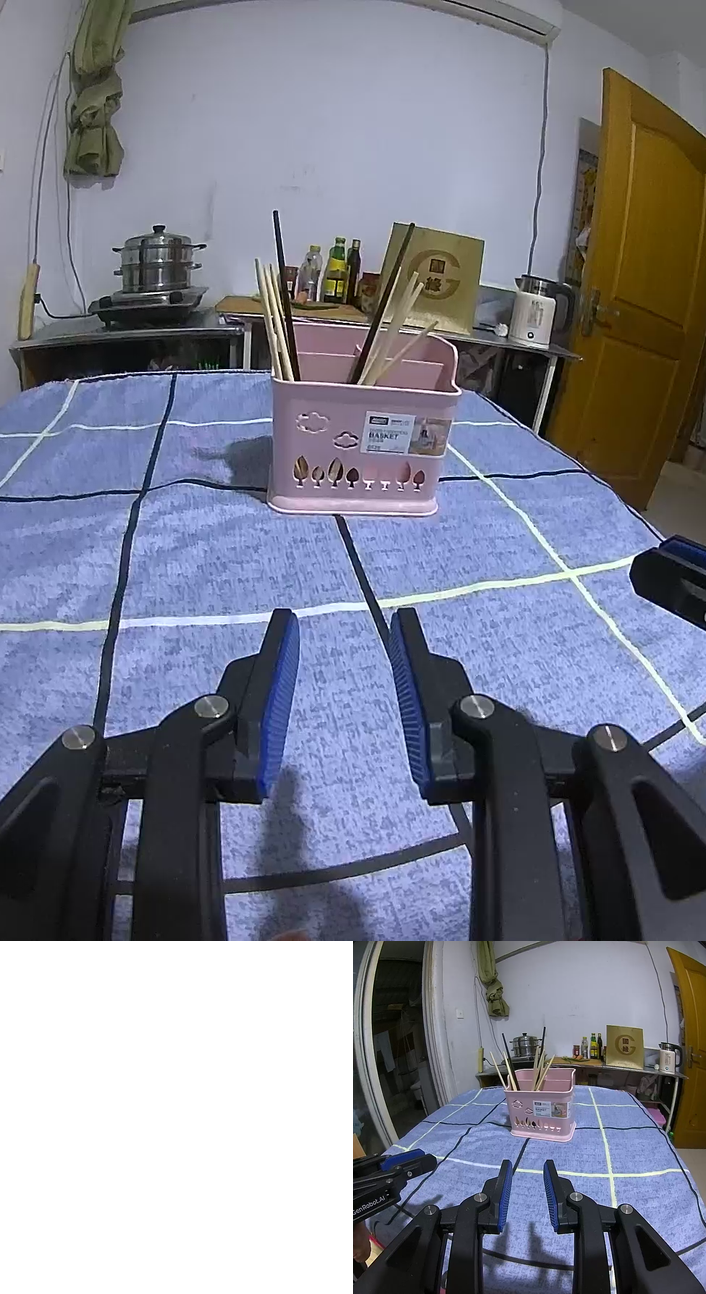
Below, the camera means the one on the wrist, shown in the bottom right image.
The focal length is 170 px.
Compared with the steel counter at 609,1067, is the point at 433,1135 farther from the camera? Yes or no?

No.

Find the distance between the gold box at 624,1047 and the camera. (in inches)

39.0 inches.

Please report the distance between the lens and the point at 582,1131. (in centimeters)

37.4 centimeters.

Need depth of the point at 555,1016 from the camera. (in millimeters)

1453 millimeters.

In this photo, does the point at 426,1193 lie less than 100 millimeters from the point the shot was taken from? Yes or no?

No.

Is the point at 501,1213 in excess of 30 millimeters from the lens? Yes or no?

Yes.

